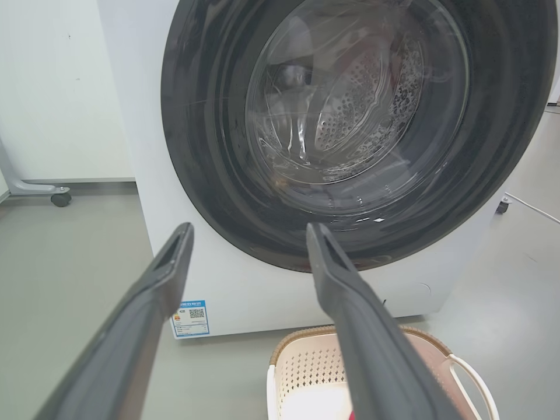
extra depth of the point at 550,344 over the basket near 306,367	18.1 centimeters
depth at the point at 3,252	64.9 centimeters
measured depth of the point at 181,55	29.7 centimeters
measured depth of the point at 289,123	41.8 centimeters
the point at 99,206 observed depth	87.0 centimeters
